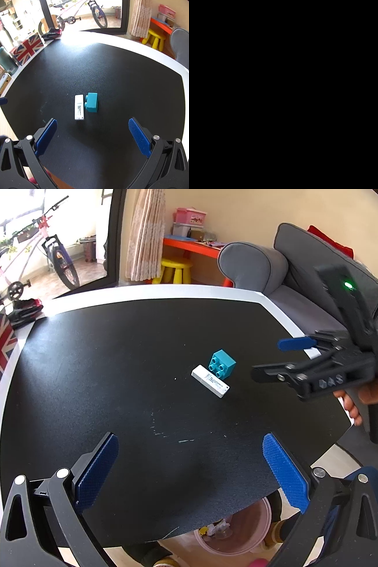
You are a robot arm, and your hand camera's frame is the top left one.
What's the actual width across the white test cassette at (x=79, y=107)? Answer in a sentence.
To grasp the white test cassette at (x=79, y=107), the gripper must open about 2.1 cm.
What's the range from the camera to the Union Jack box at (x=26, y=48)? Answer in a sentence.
The Union Jack box at (x=26, y=48) is at a depth of 30.2 cm.
